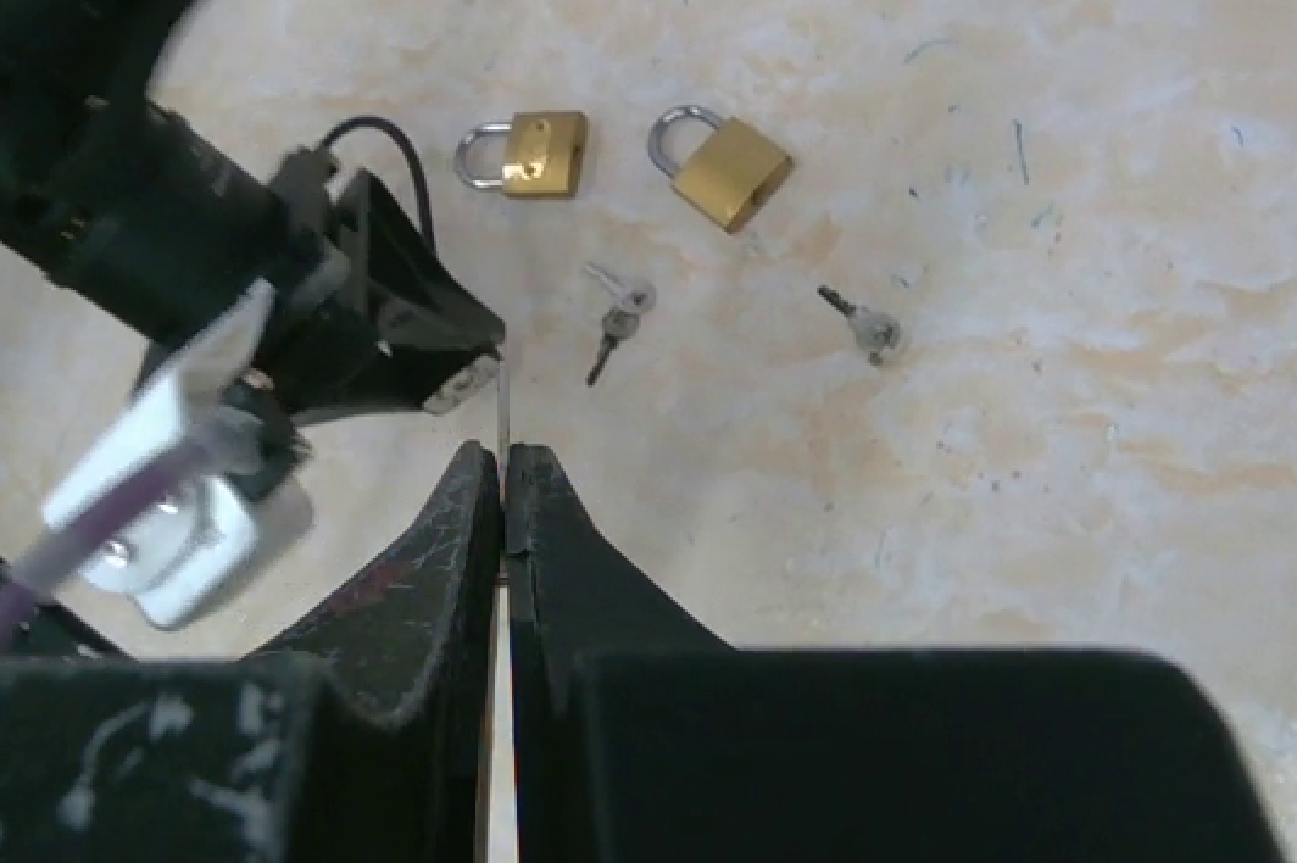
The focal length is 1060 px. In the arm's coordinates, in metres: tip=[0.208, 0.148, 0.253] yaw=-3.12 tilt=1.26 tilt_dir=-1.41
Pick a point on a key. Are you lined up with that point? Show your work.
Key: at (620, 323)
Where the gripper would land if lowered straight down: (805, 608)
Error right in the image ≈ -0.062 m
Error up in the image ≈ 0.111 m
Image right, in the arm's axes = (cos(yaw), sin(yaw)) = (cos(-3.12), sin(-3.12)) = (-1.000, -0.022)
Image up, in the arm's axes = (-sin(yaw), cos(yaw)) = (0.022, -1.000)
Move = error right · image right + error up · image up = -0.062 · (-1.000, -0.022) + 0.111 · (0.022, -1.000) = (0.064, -0.110) m
New position = tip + move = (0.208, 0.148) + (0.064, -0.110) = (0.272, 0.038) m
Length of the move = √(0.064² + (-0.110)²) = 0.127 m
Lined up (within 0.02 m)? 0.127 ≥ 0.02, so no
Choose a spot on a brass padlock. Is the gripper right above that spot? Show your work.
Brass padlock: at (730, 176)
Where the gripper would land if lowered straight down: (805, 608)
Error right in the image ≈ -0.012 m
Error up in the image ≈ 0.159 m
Image right, in the arm's axes = (cos(yaw), sin(yaw)) = (cos(-3.12), sin(-3.12)) = (-1.000, -0.022)
Image up, in the arm's axes = (-sin(yaw), cos(yaw)) = (0.022, -1.000)
Move = error right · image right + error up · image up = -0.012 · (-1.000, -0.022) + 0.159 · (0.022, -1.000) = (0.015, -0.159) m
New position = tip + move = (0.208, 0.148) + (0.015, -0.159) = (0.223, -0.011) m
Length of the move = √(0.015² + (-0.159)²) = 0.160 m
Lined up (within 0.02 m)? 0.160 ≥ 0.02, so no
